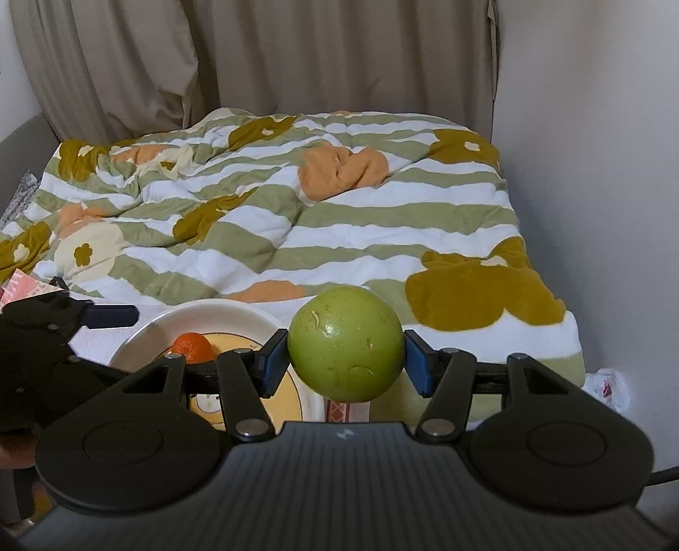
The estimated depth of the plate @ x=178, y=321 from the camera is 10.0 inches.
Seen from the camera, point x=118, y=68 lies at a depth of 34.8 inches.
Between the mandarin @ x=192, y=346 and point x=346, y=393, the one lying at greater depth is the mandarin @ x=192, y=346.
